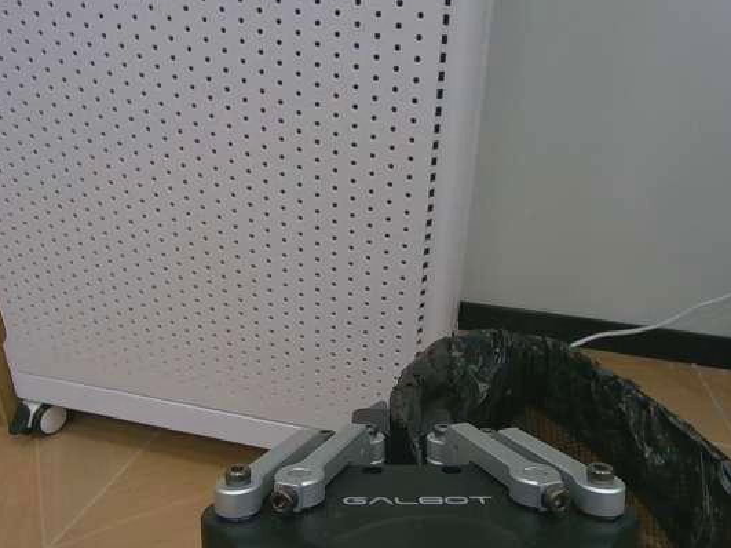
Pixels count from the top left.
The depth of the surface at (120, 215) is 57.5 cm.
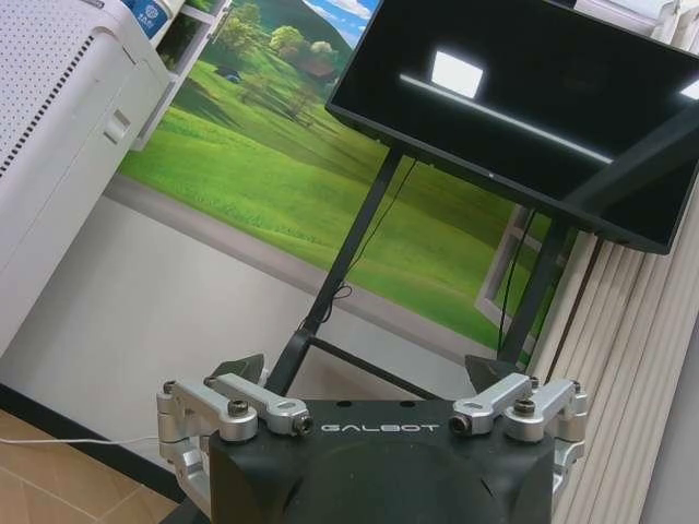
The depth of the surface at (425, 204) is 136.9 cm.
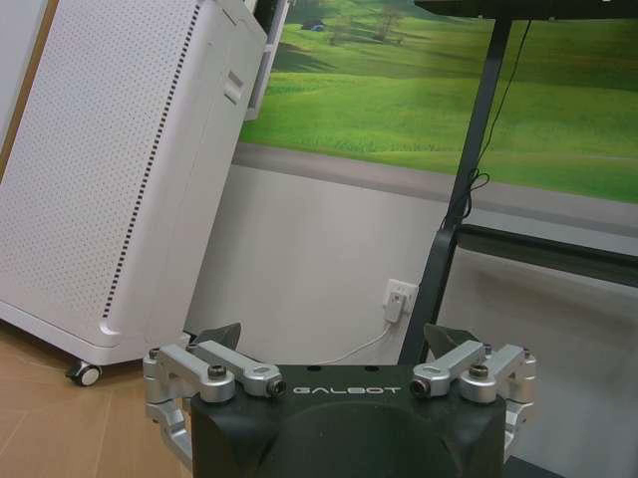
The depth of the surface at (32, 126) is 110.5 cm.
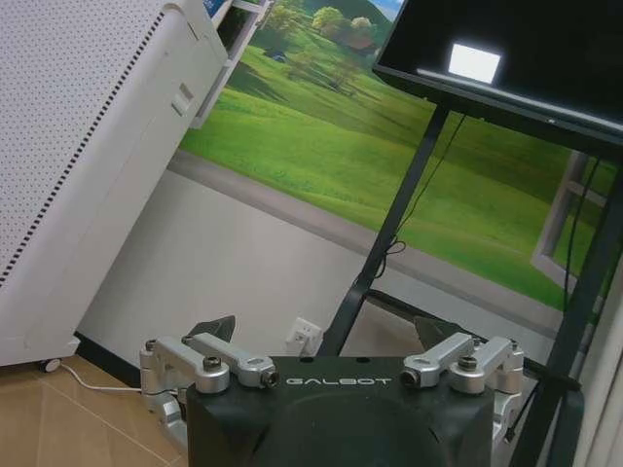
The depth of the surface at (176, 64) is 98.1 cm.
